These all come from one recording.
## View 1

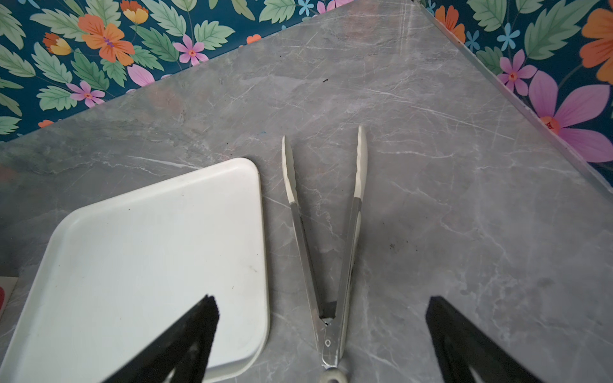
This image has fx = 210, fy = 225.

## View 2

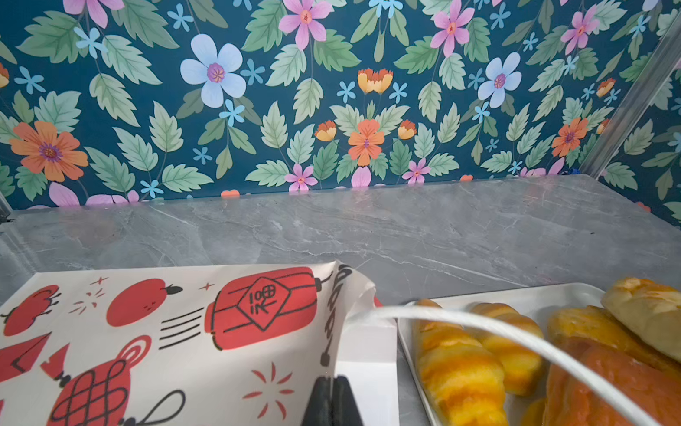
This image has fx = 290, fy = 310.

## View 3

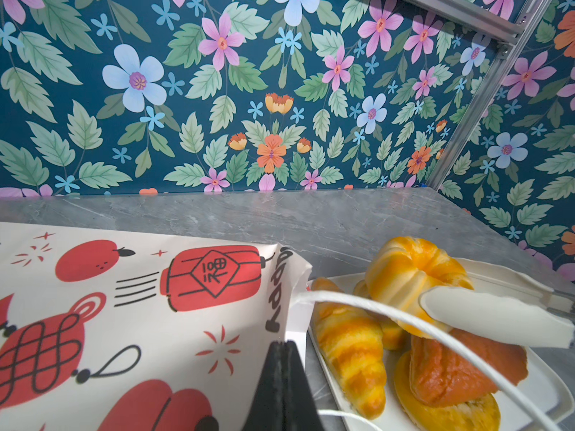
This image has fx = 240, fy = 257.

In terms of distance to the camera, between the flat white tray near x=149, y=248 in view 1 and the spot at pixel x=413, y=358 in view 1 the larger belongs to the flat white tray near x=149, y=248 in view 1.
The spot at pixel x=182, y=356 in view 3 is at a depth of 11.8 cm.
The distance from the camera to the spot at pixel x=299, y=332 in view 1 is 20.1 cm.
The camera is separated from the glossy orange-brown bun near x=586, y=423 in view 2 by 20.5 cm.
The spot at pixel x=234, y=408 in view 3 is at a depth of 9.9 cm.
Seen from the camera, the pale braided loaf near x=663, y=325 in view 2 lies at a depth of 26.6 cm.
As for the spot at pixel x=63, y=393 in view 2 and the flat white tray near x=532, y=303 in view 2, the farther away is the flat white tray near x=532, y=303 in view 2.
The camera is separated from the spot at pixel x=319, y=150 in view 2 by 52.9 cm.
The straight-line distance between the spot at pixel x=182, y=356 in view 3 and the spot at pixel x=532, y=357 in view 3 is 45.4 cm.
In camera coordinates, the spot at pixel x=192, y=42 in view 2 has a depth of 39.9 cm.
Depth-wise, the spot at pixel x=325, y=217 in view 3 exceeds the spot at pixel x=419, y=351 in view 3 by 26.9 cm.
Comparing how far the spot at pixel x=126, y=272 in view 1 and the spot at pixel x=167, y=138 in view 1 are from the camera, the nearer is the spot at pixel x=126, y=272 in view 1.
